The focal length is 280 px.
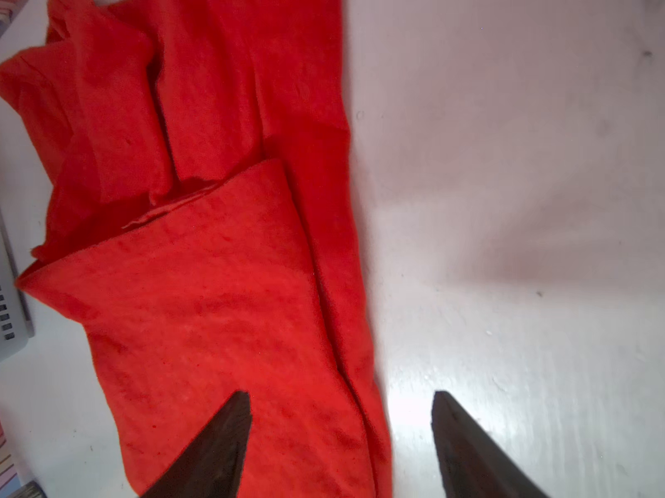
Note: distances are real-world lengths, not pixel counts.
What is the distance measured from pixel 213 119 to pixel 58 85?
0.156 m

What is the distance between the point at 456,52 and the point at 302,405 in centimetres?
17.7

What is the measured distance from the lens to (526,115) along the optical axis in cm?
10.5

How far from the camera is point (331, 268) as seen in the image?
13.9 centimetres

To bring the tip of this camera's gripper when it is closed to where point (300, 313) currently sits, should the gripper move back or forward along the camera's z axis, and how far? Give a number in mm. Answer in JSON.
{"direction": "forward", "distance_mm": 49}

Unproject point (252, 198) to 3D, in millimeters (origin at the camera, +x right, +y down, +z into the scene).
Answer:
(-38, -23, 135)

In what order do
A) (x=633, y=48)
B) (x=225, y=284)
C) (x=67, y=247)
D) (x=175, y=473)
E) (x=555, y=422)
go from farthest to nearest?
(x=67, y=247) > (x=225, y=284) > (x=555, y=422) > (x=633, y=48) > (x=175, y=473)

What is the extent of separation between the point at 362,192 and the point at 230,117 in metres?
0.077

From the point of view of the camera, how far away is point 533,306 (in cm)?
11.4

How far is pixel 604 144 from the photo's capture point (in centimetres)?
9.6

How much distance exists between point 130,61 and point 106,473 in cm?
40.7

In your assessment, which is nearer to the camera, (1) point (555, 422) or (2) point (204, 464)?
(2) point (204, 464)

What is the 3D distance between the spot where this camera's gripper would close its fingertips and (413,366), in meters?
0.064

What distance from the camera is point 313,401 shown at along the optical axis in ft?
0.506

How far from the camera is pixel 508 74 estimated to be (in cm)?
10.5

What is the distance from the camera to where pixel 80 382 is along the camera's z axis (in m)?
0.318

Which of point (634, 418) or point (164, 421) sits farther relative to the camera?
point (164, 421)

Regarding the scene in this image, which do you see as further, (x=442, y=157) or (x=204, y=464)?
(x=442, y=157)

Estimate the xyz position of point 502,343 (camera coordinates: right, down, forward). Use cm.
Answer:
(7.5, 3.9, 12.2)

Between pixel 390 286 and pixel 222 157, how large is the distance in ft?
0.355

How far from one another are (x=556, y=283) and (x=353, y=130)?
0.108 metres

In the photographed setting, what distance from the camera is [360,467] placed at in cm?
15.0

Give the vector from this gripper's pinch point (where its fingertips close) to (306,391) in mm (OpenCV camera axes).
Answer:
(-16, 23, 59)

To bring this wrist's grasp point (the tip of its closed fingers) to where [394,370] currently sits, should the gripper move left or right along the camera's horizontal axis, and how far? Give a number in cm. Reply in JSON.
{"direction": "right", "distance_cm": 3.2}

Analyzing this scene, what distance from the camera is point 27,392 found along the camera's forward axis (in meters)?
0.399

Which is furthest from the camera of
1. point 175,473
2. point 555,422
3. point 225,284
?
point 225,284

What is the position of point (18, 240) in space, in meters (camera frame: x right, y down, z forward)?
(-0.360, -0.010, 0.328)
